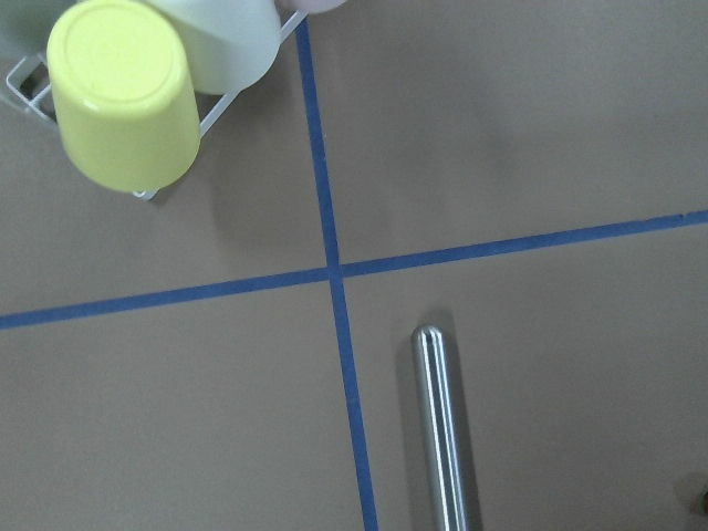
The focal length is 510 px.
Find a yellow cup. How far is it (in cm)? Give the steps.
Pixel: (118, 71)
Edges: (55, 106), (191, 82)
Span in the image = sqrt((191 - 55)**2 + (106 - 82)**2) = 138 px
Real span ~ 6.2 cm
Distance from the camera = focal length * real span / span in the image = 510 * 6.2 / 138 = 22.9 cm
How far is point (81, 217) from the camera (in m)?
0.376
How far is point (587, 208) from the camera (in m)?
0.387
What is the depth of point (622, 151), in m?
0.390
